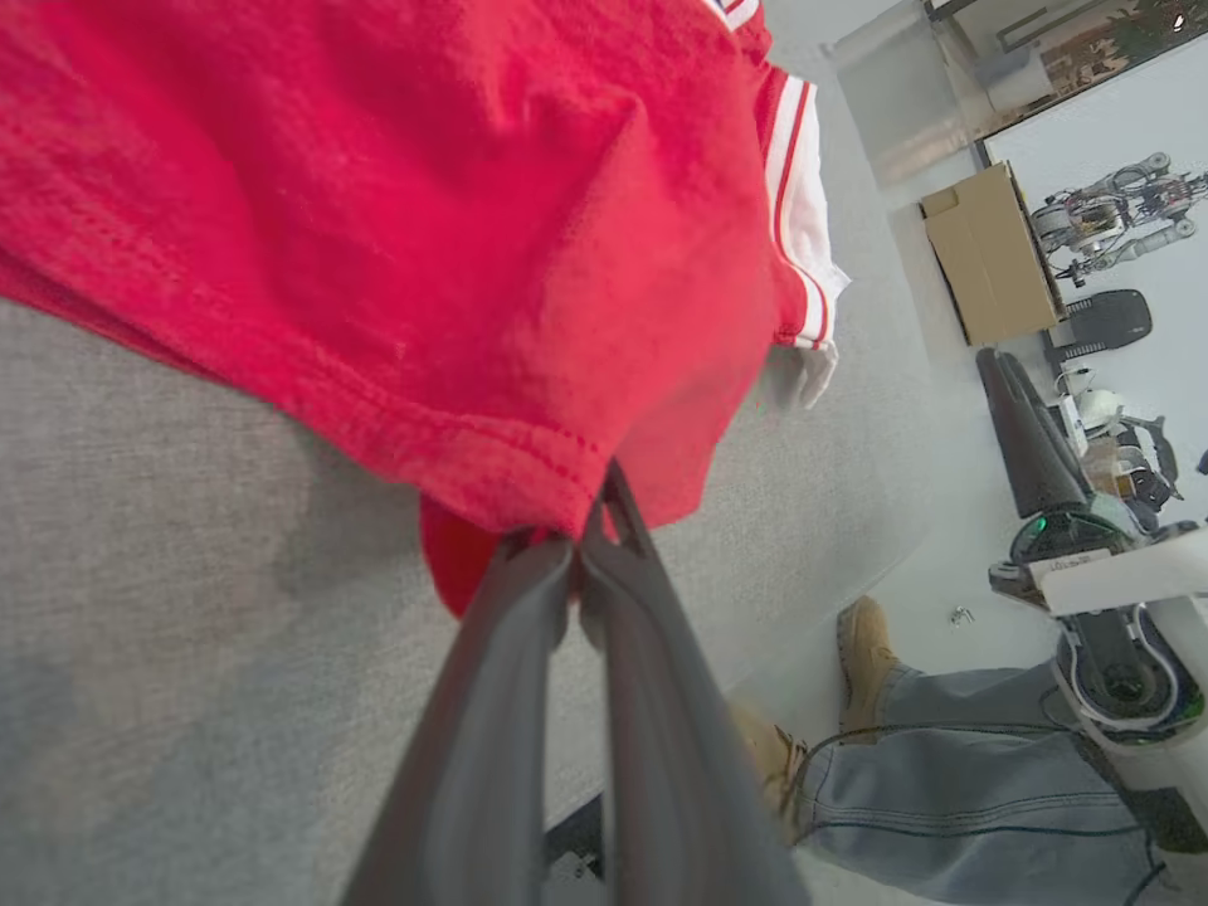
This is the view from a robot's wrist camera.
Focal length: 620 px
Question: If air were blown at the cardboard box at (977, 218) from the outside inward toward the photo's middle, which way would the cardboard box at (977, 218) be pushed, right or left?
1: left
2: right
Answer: 1

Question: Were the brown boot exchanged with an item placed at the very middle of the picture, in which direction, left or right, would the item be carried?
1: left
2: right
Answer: 2

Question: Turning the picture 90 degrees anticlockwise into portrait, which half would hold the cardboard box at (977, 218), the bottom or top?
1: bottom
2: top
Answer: 2

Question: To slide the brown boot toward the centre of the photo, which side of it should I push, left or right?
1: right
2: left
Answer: 1

